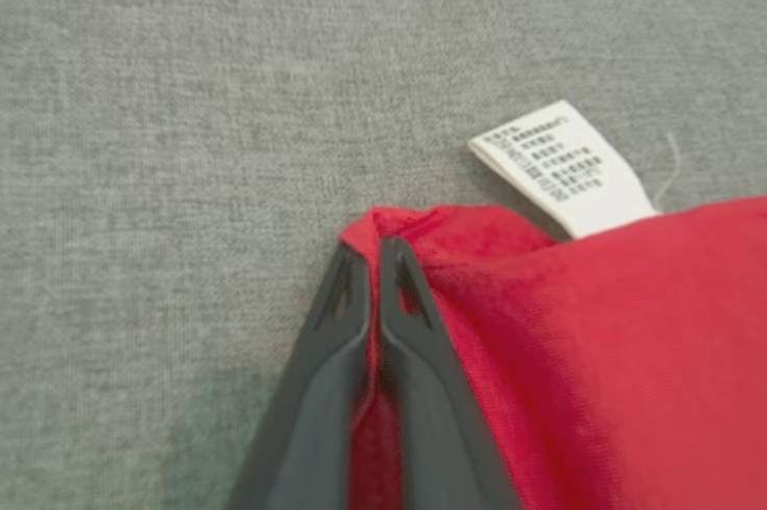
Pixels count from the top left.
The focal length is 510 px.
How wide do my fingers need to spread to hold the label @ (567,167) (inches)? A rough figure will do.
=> 1
